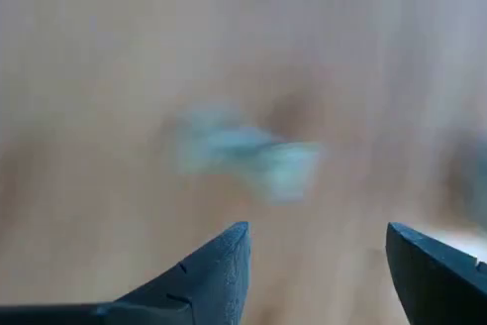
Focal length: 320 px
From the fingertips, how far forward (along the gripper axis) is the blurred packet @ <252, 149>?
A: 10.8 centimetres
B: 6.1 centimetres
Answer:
B: 6.1 centimetres
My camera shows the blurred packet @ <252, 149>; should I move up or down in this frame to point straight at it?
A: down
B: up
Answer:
B: up
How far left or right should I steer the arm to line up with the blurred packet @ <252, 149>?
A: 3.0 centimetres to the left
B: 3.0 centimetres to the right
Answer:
A: 3.0 centimetres to the left
